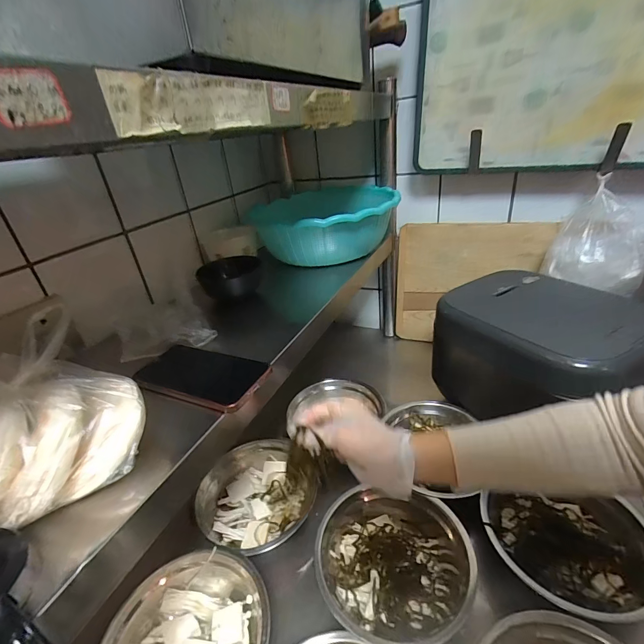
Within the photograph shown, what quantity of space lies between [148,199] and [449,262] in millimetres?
691

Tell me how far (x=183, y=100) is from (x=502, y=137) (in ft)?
2.10

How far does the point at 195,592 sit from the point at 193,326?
0.35 metres

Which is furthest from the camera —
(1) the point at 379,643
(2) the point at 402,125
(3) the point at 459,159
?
(2) the point at 402,125

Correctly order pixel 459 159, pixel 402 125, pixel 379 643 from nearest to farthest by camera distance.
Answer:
pixel 379 643, pixel 459 159, pixel 402 125

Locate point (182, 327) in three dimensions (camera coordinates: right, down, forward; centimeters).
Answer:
(-19.0, 0.7, 47.1)

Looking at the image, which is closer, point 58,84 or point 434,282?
point 58,84

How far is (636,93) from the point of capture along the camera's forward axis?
58.4 centimetres

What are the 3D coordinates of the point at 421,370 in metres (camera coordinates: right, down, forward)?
(0.262, 0.128, 0.910)

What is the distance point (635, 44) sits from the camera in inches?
22.48

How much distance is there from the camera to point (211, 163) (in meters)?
0.79

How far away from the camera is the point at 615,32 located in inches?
22.73

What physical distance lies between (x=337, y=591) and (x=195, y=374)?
0.33 meters

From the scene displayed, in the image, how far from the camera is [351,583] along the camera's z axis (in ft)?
1.45

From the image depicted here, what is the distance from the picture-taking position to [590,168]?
2.105 feet

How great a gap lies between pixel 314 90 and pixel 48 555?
51.5 centimetres

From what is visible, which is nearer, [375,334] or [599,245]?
[599,245]

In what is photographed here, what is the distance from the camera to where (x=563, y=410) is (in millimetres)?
347

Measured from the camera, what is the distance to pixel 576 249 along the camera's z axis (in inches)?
25.65

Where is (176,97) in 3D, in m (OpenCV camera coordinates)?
(-0.104, -0.161, 0.249)

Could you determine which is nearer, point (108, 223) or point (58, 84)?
point (58, 84)

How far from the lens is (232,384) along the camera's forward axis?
1.585 feet

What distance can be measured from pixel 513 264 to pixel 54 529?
88.1cm
